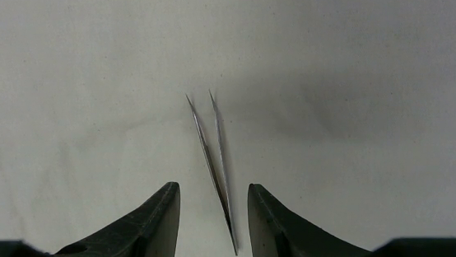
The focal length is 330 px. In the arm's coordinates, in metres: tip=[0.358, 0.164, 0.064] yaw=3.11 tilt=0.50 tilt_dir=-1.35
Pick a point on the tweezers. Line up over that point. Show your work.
Tweezers: at (227, 210)
Where the gripper would land: (221, 140)
Gap right in the image ≈ 0.005 m
Gap up in the image ≈ -0.051 m
Image right, in the arm's axes = (cos(yaw), sin(yaw)) = (cos(3.11), sin(3.11)) = (-1.000, 0.032)
Image up, in the arm's axes = (-sin(yaw), cos(yaw)) = (-0.032, -1.000)
Move = gap right × image right + gap up × image up = 0.005 × (-1.000, 0.032) + (-0.051) × (-0.032, -1.000) = (-0.003, 0.051) m
Target = tip + move = (0.358, 0.164) + (-0.003, 0.051) = (0.355, 0.215) m
Length of the move = √((-0.003)² + 0.051²) = 0.051 m
Lined up to begin with (within 0.02 m)? 0.051 ≥ 0.02, so no
